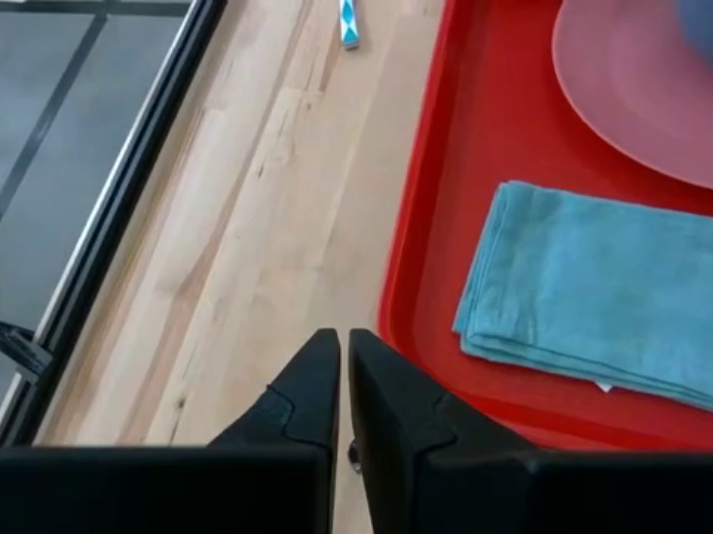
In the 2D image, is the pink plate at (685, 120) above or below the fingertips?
Above
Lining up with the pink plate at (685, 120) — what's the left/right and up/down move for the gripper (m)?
0.251 m right and 0.041 m up
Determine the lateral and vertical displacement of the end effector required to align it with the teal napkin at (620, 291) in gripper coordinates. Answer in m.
0.185 m right and 0.057 m down
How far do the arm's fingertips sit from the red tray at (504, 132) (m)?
0.316 m
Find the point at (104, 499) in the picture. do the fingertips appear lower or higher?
Higher
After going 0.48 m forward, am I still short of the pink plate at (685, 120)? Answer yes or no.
No
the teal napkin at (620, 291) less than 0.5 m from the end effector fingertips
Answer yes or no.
Yes
